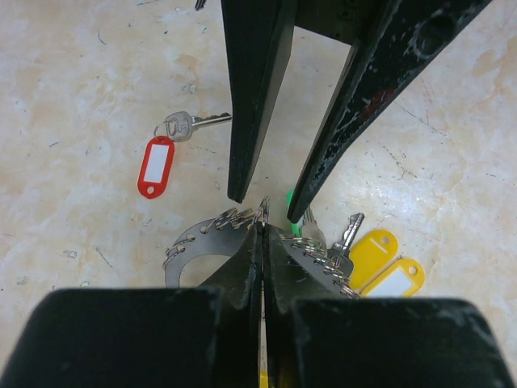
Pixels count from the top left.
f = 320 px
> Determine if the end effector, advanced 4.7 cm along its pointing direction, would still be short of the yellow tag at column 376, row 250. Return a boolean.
False
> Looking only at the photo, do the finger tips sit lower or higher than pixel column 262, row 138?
Lower
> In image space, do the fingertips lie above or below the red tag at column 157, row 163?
Below
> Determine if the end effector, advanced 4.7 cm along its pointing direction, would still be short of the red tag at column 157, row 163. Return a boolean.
True
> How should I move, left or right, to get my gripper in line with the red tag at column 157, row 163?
Left
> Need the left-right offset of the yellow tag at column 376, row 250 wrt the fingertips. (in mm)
Right 75 mm
